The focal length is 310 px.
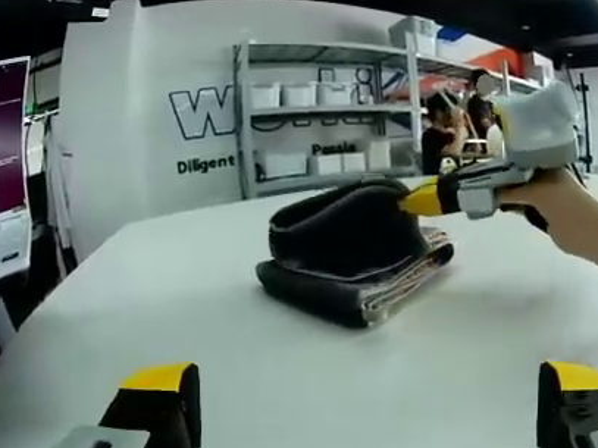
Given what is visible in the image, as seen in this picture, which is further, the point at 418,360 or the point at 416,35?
the point at 416,35

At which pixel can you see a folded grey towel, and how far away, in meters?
[350, 259], 0.322 meters

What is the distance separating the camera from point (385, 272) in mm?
292

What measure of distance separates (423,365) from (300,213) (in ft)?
0.73

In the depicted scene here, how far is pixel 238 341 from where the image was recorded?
0.27 m

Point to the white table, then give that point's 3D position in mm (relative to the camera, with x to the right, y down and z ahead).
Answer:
(332,394), at (18, 116, 189)

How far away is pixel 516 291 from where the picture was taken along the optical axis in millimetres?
268

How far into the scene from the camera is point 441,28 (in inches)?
127.68

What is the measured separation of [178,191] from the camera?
8.817 feet

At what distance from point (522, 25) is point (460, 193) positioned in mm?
4914

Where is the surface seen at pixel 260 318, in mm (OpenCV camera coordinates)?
(-42, 95, 311)

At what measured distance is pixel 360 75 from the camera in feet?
9.97

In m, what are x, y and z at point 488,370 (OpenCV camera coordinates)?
(0.130, 0.106, 0.173)

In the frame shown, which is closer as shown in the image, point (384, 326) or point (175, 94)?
point (384, 326)

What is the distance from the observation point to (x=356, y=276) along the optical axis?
0.29m

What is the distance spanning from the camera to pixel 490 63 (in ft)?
11.66

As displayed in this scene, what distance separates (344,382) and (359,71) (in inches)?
132.68

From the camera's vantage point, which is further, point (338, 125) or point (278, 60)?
point (338, 125)

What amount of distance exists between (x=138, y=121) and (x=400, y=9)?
10.011 ft
